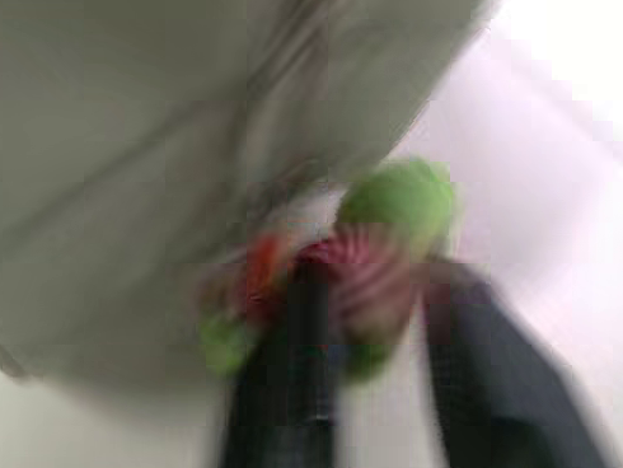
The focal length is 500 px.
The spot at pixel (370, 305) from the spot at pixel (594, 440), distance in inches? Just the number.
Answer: 1.5
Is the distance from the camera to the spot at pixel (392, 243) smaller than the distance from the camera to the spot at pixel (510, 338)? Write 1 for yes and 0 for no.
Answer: 0
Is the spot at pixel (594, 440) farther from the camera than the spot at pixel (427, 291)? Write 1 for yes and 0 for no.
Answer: 0
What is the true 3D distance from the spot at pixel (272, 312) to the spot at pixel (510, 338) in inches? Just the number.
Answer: 1.4
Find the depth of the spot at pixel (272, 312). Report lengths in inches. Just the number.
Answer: 3.0
